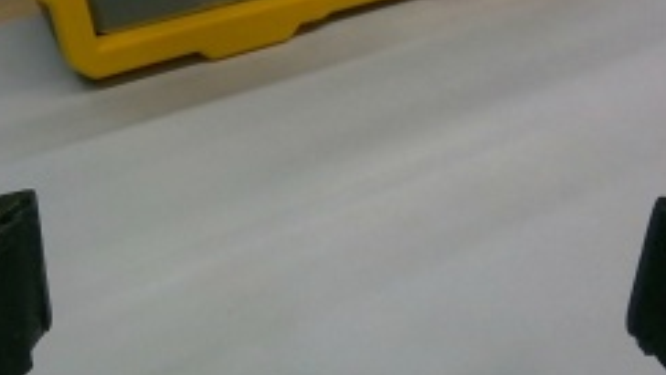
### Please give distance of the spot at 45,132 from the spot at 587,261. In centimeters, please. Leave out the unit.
25.4

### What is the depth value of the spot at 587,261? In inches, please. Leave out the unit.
9.3

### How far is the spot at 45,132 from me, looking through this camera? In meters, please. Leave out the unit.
0.288

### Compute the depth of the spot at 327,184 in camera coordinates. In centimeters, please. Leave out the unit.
26.5

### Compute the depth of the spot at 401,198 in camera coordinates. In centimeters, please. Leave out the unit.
26.0

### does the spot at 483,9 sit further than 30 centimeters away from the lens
yes

